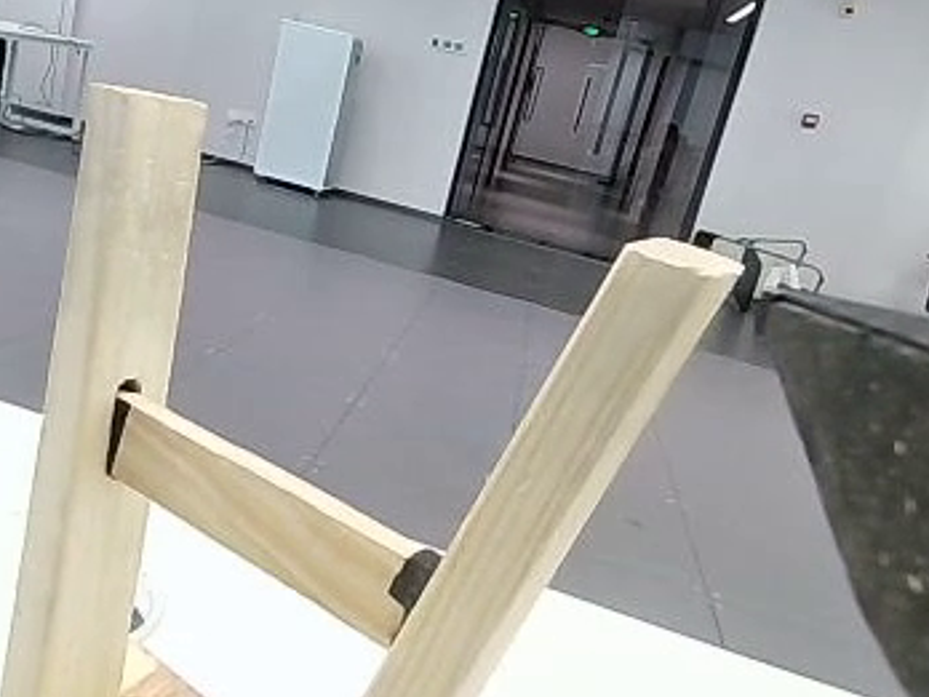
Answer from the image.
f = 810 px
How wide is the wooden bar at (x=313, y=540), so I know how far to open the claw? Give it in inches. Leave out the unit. 1.0
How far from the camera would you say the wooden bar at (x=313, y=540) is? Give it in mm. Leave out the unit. 216
